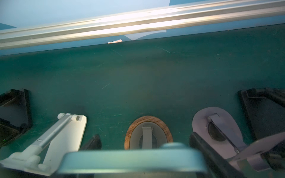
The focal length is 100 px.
Relative to the jaws, the side-to-side position of the phone stand at (148, 132) is 1.1 centimeters to the right.
Relative to my fingers, the grey-based stand at (200, 118) is on my right.
